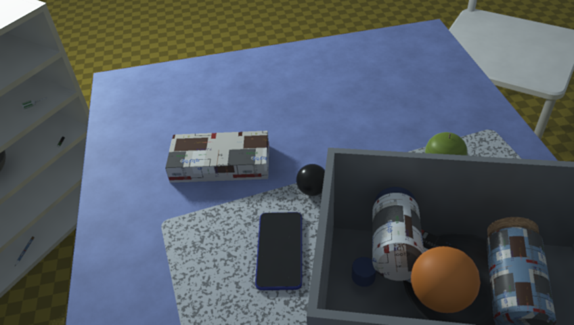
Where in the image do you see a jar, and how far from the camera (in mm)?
(518, 273), 630 mm

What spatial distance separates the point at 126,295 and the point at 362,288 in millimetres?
349

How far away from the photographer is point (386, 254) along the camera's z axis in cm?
63.7

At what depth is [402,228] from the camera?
65.5cm

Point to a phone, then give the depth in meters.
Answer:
[279, 252], 0.802 meters

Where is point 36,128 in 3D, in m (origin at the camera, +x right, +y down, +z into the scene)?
(-0.889, -0.121, 1.844)

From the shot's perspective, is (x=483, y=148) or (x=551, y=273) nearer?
(x=551, y=273)

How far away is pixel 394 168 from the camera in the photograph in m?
0.723

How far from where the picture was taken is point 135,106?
3.602ft

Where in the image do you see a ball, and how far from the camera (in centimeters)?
[311,179], 85.3 centimeters

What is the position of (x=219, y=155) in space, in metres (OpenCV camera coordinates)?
(-0.119, -0.013, 0.921)

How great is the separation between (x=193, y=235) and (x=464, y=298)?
440 millimetres

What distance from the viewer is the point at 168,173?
916 millimetres

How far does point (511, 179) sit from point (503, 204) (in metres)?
0.052

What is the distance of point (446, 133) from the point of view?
35.10 inches

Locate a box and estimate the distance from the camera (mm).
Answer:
(218, 156), 918 mm

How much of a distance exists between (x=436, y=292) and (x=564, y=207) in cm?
28.1

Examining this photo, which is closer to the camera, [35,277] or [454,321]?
[454,321]

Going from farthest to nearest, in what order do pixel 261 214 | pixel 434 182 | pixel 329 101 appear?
pixel 329 101 > pixel 261 214 > pixel 434 182

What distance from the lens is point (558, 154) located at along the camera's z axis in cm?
206.7

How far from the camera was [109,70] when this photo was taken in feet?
8.752
